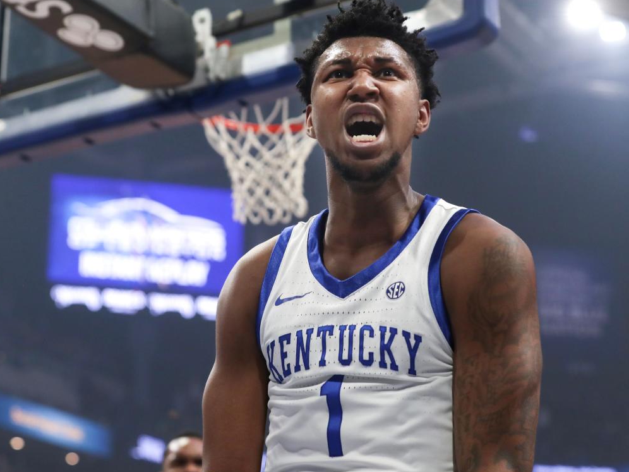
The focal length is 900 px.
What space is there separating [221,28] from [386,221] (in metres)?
2.39

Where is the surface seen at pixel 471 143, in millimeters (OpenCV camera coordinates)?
(2425, -1434, 13794)

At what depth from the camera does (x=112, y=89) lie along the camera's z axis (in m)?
4.36

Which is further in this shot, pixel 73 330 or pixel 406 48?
pixel 73 330

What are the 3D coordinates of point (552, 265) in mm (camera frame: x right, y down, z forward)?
(3469, 423, 12977)

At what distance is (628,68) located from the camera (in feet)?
43.5

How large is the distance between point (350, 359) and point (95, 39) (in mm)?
2496

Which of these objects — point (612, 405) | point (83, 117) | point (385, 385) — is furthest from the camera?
point (612, 405)

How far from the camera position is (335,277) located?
6.52ft

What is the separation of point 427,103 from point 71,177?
37.8ft

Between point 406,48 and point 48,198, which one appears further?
point 48,198

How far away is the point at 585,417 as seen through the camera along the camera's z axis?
12.6 meters

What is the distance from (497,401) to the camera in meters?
1.71

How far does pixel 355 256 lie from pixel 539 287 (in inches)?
451

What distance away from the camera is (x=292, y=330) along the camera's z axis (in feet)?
6.35

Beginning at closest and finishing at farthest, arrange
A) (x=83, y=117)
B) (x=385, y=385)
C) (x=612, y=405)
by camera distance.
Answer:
(x=385, y=385), (x=83, y=117), (x=612, y=405)

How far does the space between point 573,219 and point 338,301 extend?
12017 millimetres

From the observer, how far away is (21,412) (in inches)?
507

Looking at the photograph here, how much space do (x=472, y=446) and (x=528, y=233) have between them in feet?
39.0

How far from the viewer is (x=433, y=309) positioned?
182 centimetres

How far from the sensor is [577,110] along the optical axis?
13546 millimetres

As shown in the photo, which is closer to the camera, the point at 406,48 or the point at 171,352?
the point at 406,48

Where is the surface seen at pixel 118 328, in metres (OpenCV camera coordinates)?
(-3.04, 1.44, 13.97)
